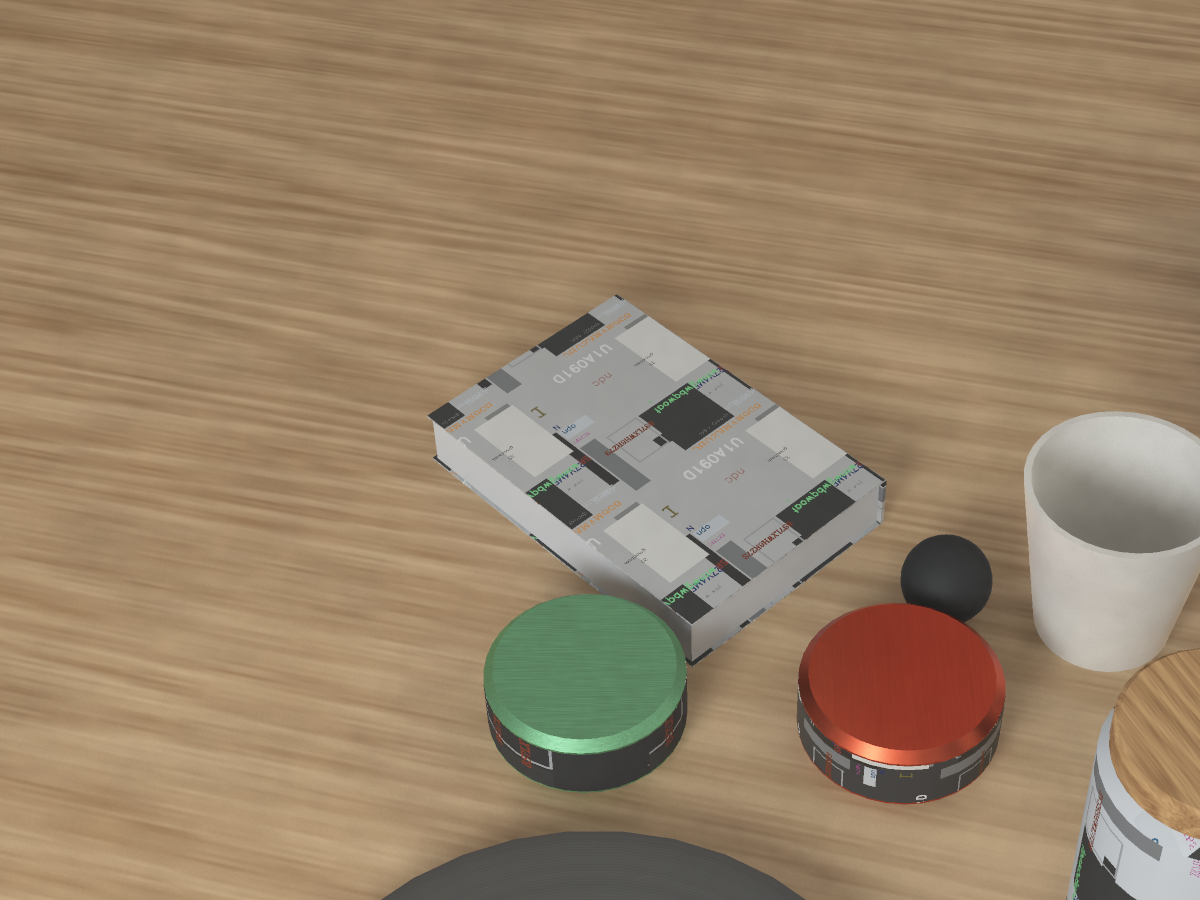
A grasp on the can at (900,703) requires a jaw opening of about 83 millimetres.
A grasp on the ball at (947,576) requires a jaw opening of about 39 millimetres.
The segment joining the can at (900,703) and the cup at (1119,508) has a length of 146 millimetres.
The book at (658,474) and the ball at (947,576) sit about 142 millimetres from each other.
